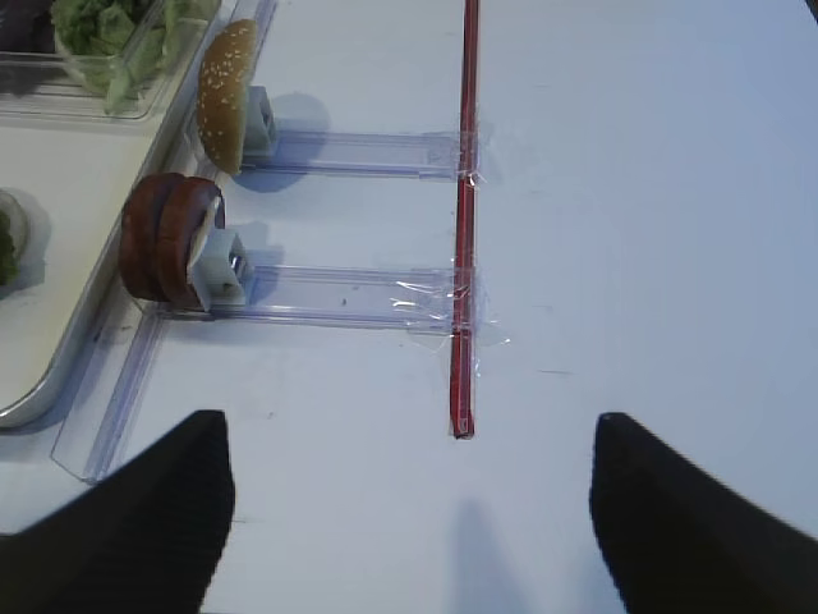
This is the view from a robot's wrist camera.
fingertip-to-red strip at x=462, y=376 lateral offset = right: 1.0 inches
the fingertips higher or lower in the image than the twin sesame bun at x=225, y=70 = lower
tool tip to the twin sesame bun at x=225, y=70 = 10.8 inches
